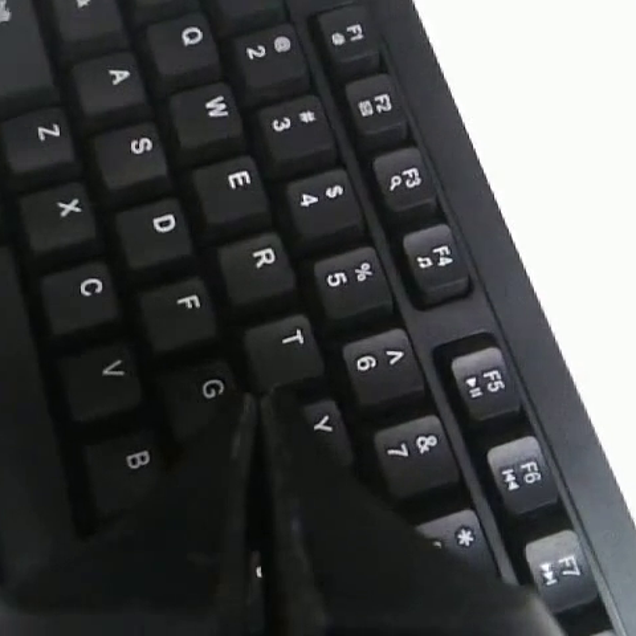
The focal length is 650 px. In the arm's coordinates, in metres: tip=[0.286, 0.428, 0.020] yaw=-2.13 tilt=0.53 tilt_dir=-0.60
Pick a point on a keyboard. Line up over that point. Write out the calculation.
Keyboard: at (158, 225)
Going straight down, the gripper lands at: (253, 466)
Offset right in the image ≈ -0.022 m
Offset up in the image ≈ 0.051 m
Image right, in the arm's axes = (cos(yaw), sin(yaw)) = (cos(-2.13), sin(-2.13)) = (-0.531, -0.848)
Image up, in the arm's axes = (-sin(yaw), cos(yaw)) = (0.848, -0.531)
Move = offset right × image right + offset up × image up = -0.022 × (-0.531, -0.848) + 0.051 × (0.848, -0.531) = (0.055, -0.008) m
Target = tip + move = (0.286, 0.428) + (0.055, -0.008) = (0.341, 0.420) m
Length of the move = √(0.055² + (-0.008)²) = 0.056 m
Already lined up (within 0.02 m)? 0.056 ≥ 0.02, so no
